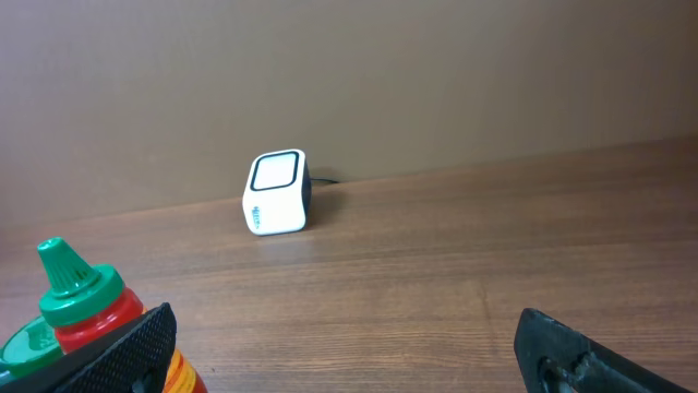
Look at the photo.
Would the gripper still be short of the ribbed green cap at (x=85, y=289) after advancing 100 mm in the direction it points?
no

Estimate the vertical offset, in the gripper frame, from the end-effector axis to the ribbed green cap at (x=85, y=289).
2 in down

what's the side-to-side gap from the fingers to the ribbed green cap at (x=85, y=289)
6 in left

